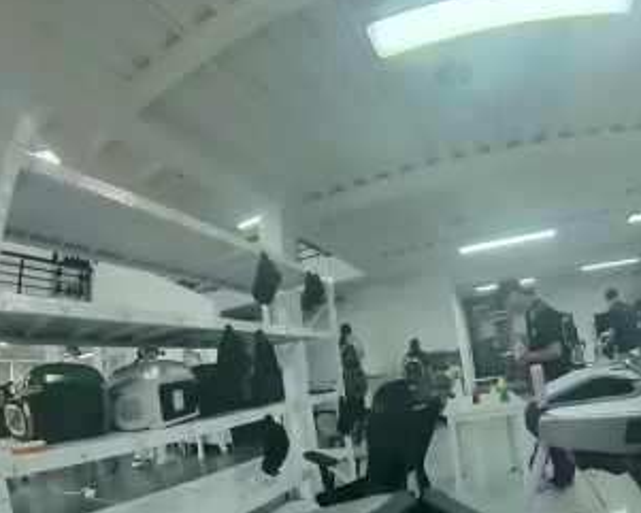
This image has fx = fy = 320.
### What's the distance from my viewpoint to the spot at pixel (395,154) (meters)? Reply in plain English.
Maybe 2.78 m.

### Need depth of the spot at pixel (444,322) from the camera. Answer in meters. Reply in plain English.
That's 4.91 m.

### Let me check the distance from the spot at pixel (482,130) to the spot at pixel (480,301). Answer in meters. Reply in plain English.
3.38 m or so.

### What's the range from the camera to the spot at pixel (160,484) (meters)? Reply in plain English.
I'd say 2.69 m.

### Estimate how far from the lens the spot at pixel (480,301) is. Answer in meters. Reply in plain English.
4.93 m or so.

